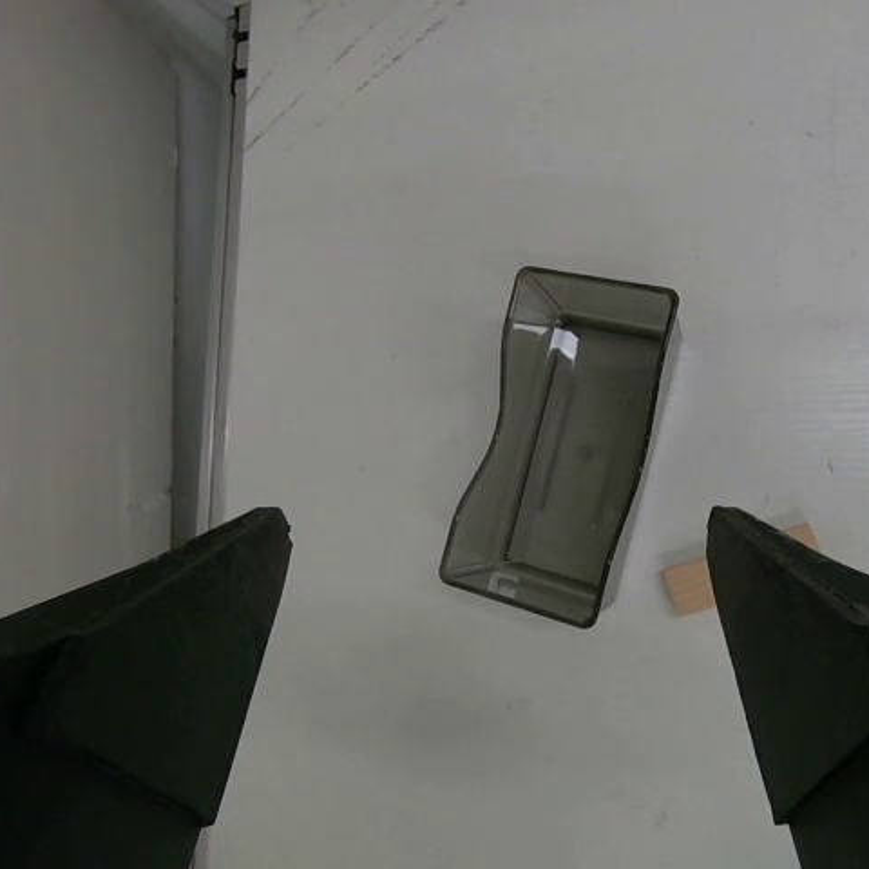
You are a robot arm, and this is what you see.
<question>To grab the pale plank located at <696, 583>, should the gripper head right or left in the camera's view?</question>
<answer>Right.</answer>
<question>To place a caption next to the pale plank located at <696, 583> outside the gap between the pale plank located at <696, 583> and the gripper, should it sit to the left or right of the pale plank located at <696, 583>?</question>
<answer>Right.</answer>
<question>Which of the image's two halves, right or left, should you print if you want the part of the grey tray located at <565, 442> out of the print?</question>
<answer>Left.</answer>
